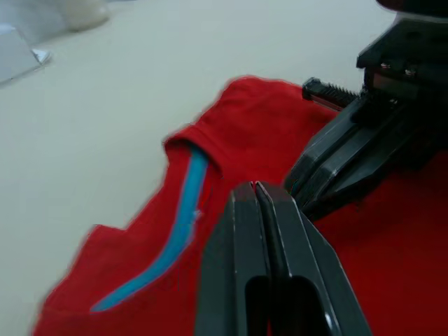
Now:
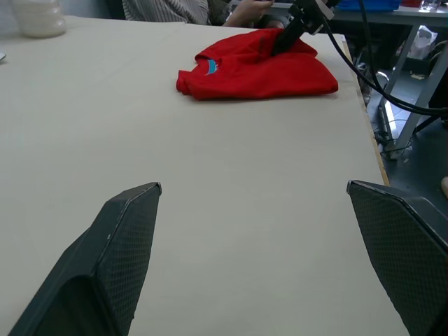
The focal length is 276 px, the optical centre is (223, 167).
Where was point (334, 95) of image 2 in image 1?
out of view
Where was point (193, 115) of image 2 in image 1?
hidden
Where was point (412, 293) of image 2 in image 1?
on the gripper
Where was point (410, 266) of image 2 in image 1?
on the gripper
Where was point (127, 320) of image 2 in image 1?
on the gripper
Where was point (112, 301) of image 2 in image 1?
on the gripper
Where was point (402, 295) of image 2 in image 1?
on the gripper
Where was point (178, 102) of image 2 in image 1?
hidden
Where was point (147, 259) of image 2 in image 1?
on the gripper
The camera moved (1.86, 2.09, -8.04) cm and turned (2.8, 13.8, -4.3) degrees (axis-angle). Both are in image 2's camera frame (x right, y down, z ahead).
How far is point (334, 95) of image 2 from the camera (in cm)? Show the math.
In image 1: out of view, so can't triangulate
Depth by eye ≈ 39.2 cm
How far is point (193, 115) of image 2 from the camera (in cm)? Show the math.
In image 1: hidden, so can't triangulate
Depth by eye ≈ 34.6 cm
